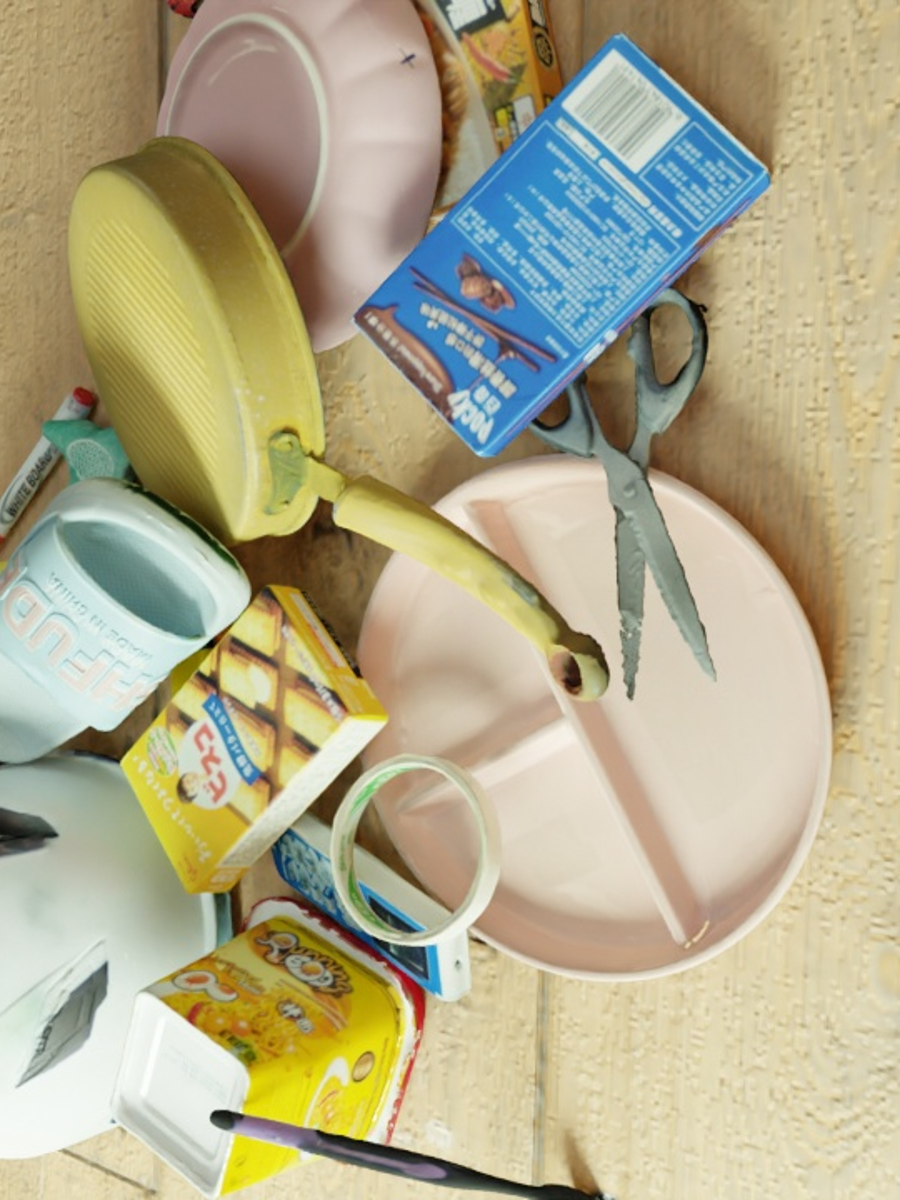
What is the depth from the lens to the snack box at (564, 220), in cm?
63.1
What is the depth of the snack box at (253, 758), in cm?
75.9
